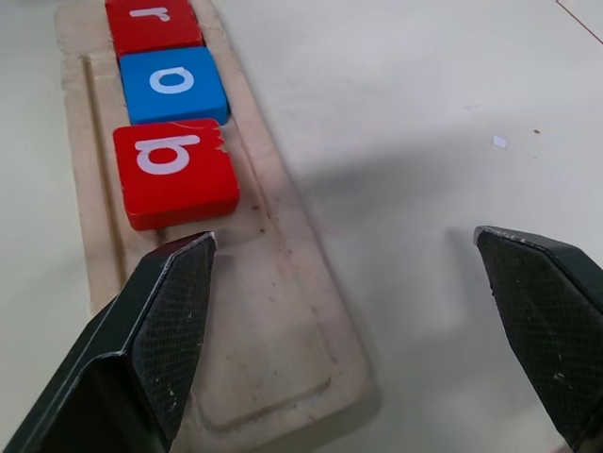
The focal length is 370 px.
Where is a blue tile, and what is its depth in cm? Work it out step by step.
Location: (171, 85)
Opposite edges: (124, 94), (220, 84)
Apparent size = sqrt((220 - 124)**2 + (94 - 84)**2) = 97 px
Real size ~ 3.2 cm
Depth = focal length * real size / apparent size = 370 * 3.2 / 97 = 12.2 cm
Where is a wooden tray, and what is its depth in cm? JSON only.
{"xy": [284, 362], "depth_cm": 9.3}
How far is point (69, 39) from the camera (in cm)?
14.0
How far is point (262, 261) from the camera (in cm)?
10.7
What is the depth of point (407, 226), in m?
0.119
